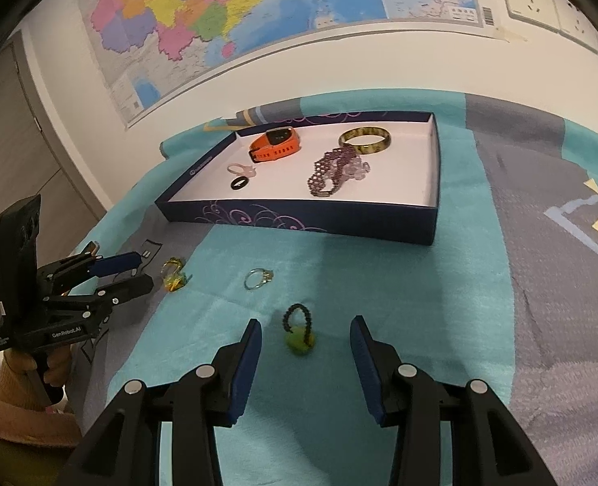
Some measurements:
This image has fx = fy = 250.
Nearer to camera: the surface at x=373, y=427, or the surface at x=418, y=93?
That's the surface at x=373, y=427.
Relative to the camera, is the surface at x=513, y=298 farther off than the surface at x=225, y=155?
No
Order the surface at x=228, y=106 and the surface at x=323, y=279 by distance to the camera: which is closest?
the surface at x=323, y=279
